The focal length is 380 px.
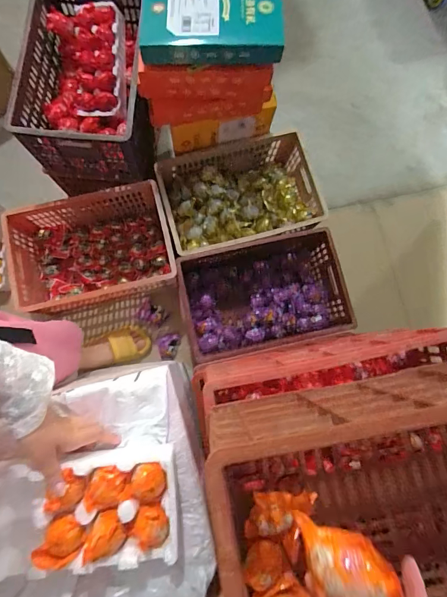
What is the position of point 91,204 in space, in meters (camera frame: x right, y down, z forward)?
(-0.419, -0.301, 1.167)

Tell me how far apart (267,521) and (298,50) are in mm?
1611

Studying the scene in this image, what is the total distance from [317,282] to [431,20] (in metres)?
1.116

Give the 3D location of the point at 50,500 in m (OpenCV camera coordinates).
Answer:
(-0.214, 0.248, 0.481)

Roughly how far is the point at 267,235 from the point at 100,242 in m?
0.578

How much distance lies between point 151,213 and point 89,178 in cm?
23.6

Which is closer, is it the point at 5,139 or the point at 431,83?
the point at 5,139

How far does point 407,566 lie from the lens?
0.334 metres

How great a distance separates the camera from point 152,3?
0.784m

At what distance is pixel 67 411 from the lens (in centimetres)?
56.7

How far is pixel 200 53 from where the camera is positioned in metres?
0.775

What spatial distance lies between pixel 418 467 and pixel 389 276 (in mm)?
959

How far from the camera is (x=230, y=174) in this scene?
1.264 metres

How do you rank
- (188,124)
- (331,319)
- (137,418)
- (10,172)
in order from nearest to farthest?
(137,418), (188,124), (331,319), (10,172)

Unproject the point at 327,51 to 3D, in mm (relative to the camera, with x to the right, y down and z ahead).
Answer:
(412, -984, 1467)

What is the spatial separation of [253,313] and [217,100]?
25.85 inches

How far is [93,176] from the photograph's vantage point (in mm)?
1127

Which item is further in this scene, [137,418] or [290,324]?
[290,324]

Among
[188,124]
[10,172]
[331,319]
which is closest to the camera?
[188,124]

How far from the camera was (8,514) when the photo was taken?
51.2 cm

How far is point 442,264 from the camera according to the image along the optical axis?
1.356 meters

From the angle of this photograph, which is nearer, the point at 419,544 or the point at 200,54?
the point at 419,544

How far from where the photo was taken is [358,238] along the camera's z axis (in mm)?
1459
